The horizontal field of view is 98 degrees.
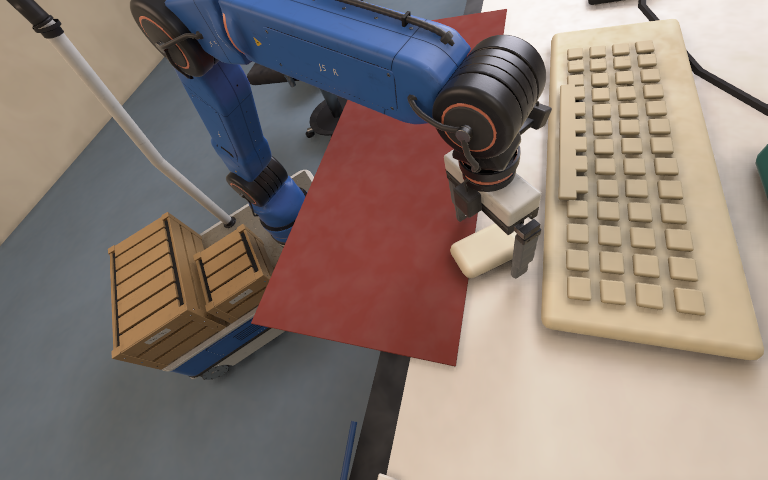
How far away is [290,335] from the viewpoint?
56.30 inches

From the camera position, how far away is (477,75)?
29.1cm

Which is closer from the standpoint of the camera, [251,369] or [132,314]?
[132,314]

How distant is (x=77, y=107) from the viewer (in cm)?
278.5

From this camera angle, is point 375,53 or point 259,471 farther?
point 259,471

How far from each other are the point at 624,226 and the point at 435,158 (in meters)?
0.359

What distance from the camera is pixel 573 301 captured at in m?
0.473

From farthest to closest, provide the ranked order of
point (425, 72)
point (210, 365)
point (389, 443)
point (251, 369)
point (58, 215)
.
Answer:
point (58, 215)
point (251, 369)
point (210, 365)
point (389, 443)
point (425, 72)

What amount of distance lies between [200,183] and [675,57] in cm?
229.7

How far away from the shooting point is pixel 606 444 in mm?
407

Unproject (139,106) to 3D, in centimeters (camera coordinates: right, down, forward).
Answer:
(-216.4, -118.2, 298.4)

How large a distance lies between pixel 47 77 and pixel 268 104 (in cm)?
179.3

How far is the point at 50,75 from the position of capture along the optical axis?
2.611 m

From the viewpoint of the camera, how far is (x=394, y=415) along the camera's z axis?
1.596 feet

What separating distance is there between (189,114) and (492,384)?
3.009 meters

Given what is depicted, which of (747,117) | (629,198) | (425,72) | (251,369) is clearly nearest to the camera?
(425,72)

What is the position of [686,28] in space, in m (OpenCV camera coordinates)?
(0.638, -0.446, 0.711)

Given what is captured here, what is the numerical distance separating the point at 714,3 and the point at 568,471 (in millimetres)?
981

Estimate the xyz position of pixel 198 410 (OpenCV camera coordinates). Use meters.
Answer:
(-0.754, 0.693, 1.371)

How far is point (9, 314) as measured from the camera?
6.589 ft

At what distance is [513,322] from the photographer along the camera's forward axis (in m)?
0.507

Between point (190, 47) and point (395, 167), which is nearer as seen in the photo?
point (190, 47)

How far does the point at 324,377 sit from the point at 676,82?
4.297 ft
